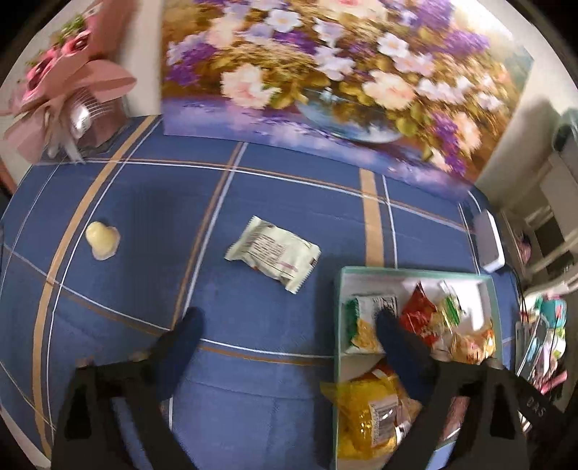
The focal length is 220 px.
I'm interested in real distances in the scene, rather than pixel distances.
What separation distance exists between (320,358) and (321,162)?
278 mm

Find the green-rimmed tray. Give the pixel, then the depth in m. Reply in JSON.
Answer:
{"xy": [337, 307], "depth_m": 0.203}

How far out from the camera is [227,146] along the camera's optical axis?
31.7 cm

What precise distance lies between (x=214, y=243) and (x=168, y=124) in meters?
0.25

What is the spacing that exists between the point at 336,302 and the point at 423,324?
9.4 centimetres

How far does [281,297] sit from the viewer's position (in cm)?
22.5

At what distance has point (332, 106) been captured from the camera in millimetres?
268

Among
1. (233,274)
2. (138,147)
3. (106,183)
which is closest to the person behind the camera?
(233,274)

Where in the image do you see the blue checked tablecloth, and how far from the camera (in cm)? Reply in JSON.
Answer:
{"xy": [253, 202], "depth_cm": 27.4}

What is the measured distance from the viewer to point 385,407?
0.13m

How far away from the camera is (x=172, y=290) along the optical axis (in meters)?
0.21

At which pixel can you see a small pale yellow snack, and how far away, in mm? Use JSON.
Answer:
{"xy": [102, 240], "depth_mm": 194}

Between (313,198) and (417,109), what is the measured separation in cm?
21.8

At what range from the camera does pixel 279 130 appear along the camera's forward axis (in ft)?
1.01

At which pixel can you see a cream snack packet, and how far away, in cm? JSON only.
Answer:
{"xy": [274, 258], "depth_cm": 22.4}

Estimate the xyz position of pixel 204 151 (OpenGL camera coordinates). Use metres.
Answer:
(-0.131, 0.150, -0.307)

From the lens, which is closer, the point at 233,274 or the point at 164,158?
the point at 233,274

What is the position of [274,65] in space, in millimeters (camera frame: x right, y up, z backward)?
(-20, 247, -228)

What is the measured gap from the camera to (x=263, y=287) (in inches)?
8.93

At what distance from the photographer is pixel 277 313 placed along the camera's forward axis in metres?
0.22

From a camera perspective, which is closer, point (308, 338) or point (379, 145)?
point (308, 338)
